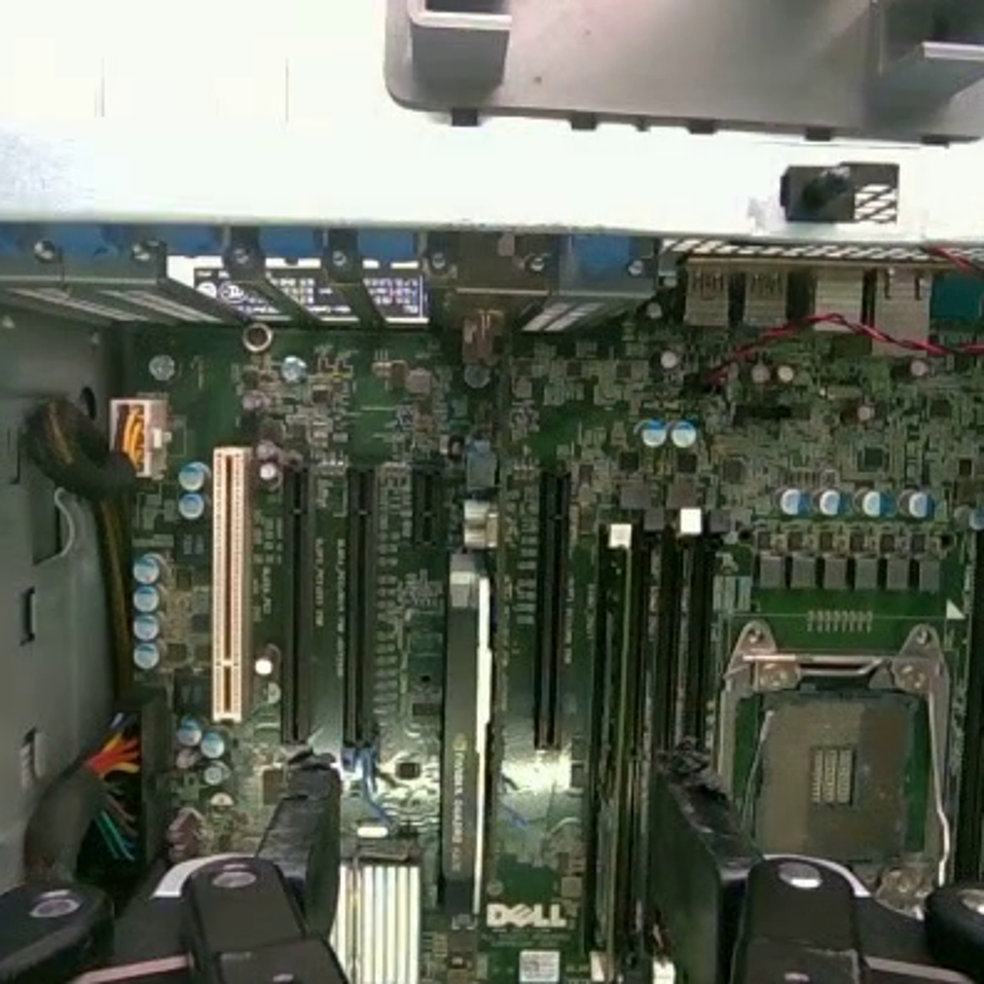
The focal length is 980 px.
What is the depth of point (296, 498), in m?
0.31
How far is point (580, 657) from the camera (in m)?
0.32
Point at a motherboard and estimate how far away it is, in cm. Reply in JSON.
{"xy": [692, 523], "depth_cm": 29.7}
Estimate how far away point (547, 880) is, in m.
0.33
